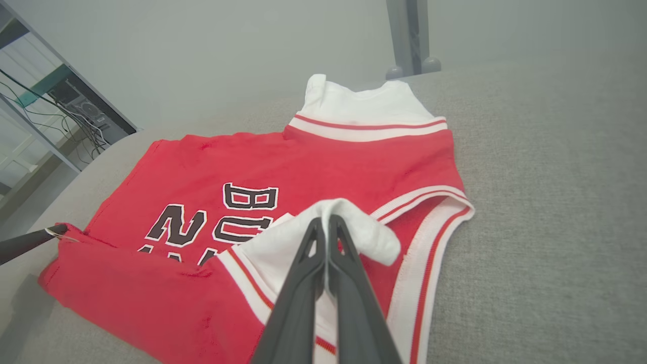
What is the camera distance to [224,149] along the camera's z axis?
293 millimetres

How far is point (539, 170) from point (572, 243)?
55 millimetres

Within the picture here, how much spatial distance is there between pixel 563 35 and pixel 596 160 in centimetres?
46.3

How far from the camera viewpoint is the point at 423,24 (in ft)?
1.56

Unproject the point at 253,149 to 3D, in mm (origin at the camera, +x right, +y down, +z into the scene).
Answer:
(-76, -57, 272)

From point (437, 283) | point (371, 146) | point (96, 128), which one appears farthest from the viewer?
point (96, 128)

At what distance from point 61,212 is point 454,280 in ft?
1.90

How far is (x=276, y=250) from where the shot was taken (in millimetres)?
139

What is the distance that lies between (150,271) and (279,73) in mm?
573

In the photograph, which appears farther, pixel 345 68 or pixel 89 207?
pixel 345 68

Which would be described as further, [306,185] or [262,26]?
[262,26]

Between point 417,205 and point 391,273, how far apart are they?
5.0 cm

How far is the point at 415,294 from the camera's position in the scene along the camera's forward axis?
132 mm

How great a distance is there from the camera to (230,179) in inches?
9.94

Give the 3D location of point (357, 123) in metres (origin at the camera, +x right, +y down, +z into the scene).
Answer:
(0.032, -0.072, 0.228)

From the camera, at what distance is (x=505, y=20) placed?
43.0 centimetres

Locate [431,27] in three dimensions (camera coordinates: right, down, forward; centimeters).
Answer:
(21.3, -34.1, 47.6)

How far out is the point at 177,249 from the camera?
219 mm

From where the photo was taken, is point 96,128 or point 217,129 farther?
point 96,128

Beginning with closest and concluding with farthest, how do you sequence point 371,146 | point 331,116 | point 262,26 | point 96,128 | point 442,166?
point 442,166
point 371,146
point 331,116
point 262,26
point 96,128

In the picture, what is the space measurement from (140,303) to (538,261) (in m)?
0.27

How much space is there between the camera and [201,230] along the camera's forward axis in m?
0.22

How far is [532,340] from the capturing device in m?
0.11
